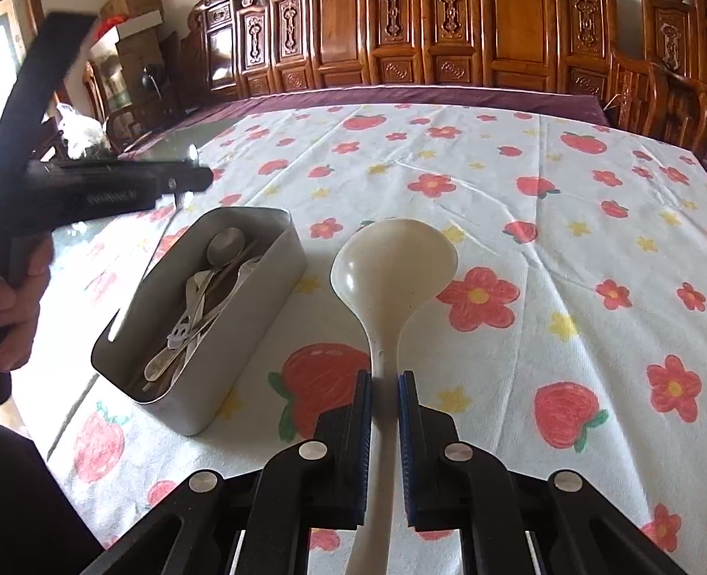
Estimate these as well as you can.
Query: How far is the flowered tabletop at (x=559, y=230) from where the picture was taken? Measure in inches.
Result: It's about 12.2 inches away.
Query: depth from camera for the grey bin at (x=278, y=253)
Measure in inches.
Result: Its depth is about 11.4 inches.
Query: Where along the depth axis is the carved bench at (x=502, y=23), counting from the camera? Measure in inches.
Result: About 35.0 inches from the camera.
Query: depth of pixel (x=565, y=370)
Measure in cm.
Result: Looks like 21.1 centimetres.
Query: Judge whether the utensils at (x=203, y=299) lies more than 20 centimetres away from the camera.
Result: yes
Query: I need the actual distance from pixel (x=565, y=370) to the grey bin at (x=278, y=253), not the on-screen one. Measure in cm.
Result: About 24.0 centimetres.
